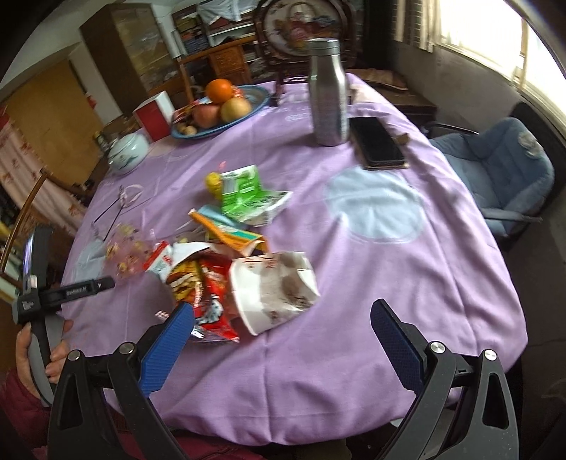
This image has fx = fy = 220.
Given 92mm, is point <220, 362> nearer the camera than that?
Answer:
no
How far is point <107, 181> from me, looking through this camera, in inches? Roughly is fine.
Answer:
20in
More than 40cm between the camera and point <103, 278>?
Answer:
no
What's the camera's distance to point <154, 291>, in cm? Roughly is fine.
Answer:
29cm
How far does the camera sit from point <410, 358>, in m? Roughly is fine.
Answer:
0.07m
